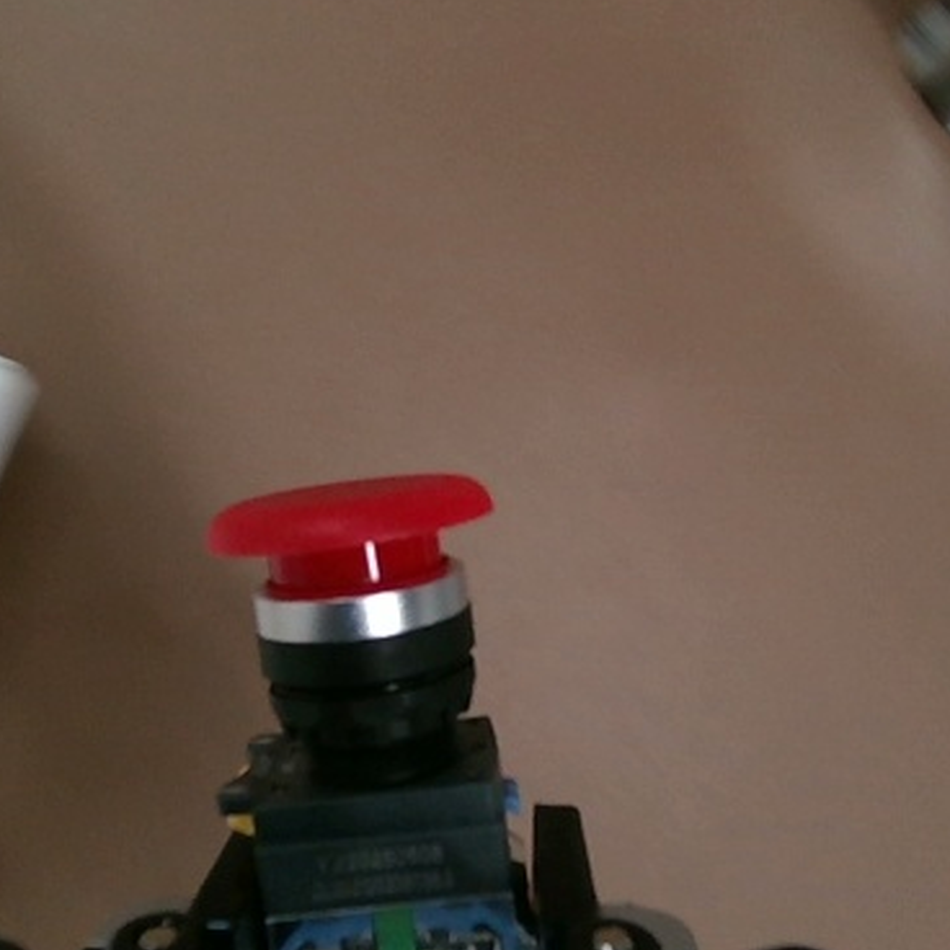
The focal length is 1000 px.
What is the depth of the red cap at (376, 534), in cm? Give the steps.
Actual span: about 3.4 cm
Edges: (227, 555), (463, 523)
Span in pixels = sqrt((463 - 227)^2 + (555 - 523)^2) = 238 px
Distance from the camera = focal length * actual span / span in pixels = 1000 * 3.4 / 238 = 14.3 cm
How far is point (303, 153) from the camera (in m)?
0.44
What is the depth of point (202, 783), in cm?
42.3
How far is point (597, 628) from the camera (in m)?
0.45
